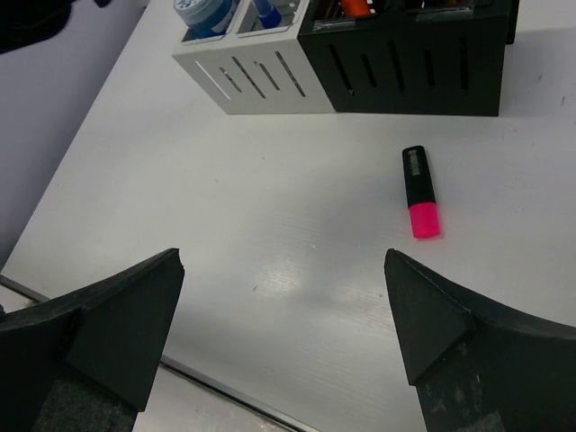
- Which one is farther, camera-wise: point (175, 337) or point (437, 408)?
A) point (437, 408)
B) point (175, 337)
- B
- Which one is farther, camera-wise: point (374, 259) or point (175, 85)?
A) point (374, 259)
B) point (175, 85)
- B
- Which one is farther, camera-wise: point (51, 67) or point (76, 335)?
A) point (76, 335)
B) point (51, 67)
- B
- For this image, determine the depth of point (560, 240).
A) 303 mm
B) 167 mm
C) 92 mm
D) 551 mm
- A
